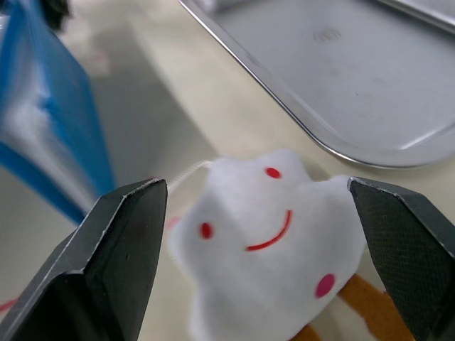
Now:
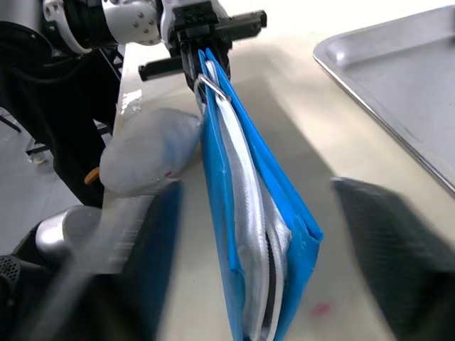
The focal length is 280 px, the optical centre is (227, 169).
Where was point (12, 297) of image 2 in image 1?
out of view
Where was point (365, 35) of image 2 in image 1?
out of view
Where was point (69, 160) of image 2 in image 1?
out of view
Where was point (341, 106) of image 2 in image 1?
[211, 47]
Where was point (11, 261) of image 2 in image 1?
out of view
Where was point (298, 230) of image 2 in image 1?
moved
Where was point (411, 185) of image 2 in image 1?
[267, 108]
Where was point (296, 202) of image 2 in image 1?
moved
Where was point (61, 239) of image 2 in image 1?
out of view
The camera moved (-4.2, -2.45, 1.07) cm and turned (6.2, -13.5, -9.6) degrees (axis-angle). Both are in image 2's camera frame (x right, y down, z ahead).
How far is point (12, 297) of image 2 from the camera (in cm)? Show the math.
Same point in image 1: out of view, so can't triangulate
Estimated depth: about 26.6 cm
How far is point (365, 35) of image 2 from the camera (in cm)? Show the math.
Same point in image 1: out of view, so can't triangulate
Estimated depth: about 28.8 cm
